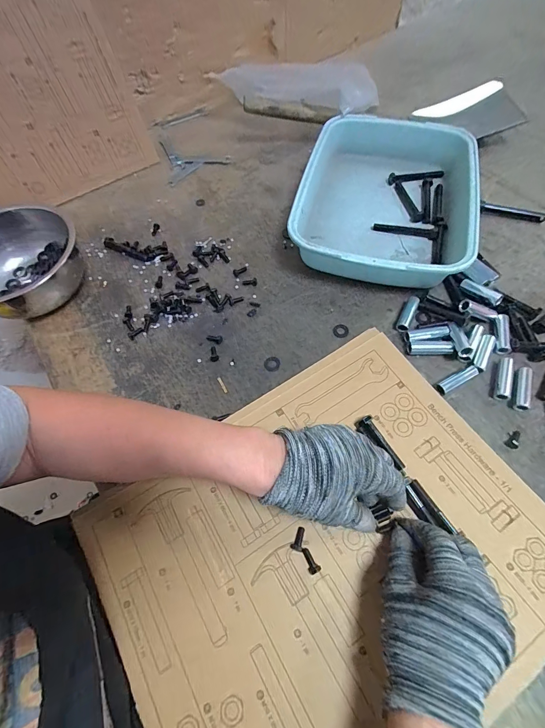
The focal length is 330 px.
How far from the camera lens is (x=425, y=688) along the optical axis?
0.199 metres

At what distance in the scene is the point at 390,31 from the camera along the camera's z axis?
3.023 feet

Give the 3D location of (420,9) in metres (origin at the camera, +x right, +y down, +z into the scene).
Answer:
(0.430, -1.028, 0.947)

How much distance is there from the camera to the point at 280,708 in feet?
0.807

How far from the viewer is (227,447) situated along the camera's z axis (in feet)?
0.823

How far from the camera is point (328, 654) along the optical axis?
10.25 inches

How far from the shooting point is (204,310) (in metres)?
0.439

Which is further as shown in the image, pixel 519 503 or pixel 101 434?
pixel 519 503

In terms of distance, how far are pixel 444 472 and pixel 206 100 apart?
2.738 ft

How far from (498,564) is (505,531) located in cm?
2.9

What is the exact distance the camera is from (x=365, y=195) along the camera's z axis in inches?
22.02

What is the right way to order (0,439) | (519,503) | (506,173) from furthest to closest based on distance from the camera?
(506,173) → (519,503) → (0,439)

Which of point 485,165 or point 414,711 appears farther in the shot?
point 485,165

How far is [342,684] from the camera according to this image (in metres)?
0.251

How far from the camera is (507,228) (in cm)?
50.2

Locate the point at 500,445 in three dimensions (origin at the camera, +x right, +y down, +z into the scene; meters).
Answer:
(0.240, 0.086, 0.343)

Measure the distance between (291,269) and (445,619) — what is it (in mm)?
414

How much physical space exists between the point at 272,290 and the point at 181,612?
37.0cm

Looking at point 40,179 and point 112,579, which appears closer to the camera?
point 112,579

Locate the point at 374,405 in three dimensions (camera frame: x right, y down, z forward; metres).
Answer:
(0.111, 0.045, 0.356)

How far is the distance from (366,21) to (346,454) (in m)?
1.174

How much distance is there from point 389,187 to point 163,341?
0.468 m

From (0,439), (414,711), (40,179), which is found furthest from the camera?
(40,179)
